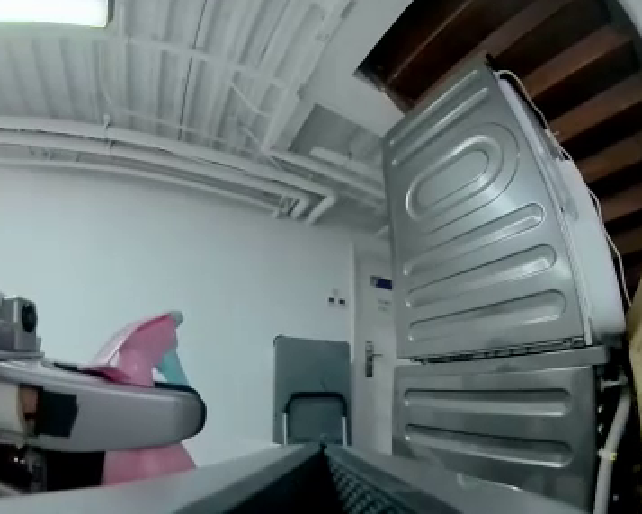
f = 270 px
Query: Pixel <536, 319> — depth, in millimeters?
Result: 416 millimeters
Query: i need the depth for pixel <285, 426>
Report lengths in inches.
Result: 60.2 inches
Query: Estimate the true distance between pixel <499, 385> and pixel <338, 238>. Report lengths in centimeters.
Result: 218.9 centimeters
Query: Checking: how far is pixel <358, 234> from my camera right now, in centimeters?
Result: 270.8 centimeters
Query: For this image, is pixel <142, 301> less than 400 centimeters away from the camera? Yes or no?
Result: yes
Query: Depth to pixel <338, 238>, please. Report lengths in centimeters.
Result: 257.6 centimeters
